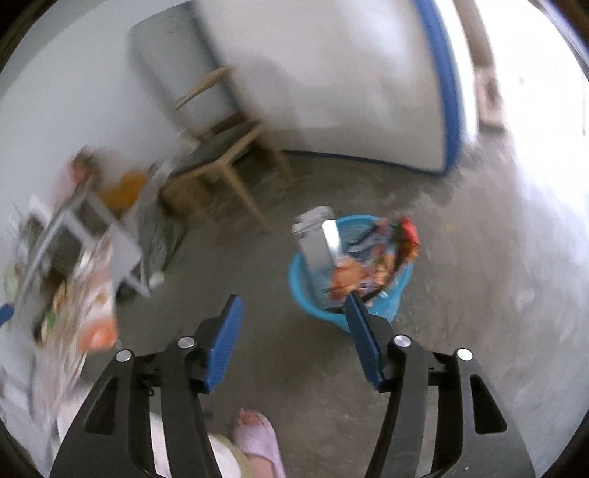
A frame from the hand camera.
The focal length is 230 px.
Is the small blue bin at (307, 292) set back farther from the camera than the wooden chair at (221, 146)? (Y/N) N
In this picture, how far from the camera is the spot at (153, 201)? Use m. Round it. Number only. 1.34
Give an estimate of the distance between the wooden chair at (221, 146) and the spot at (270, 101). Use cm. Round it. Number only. 71
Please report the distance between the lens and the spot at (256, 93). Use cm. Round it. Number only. 125
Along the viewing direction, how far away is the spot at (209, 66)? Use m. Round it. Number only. 1.32
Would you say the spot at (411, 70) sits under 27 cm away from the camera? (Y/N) N
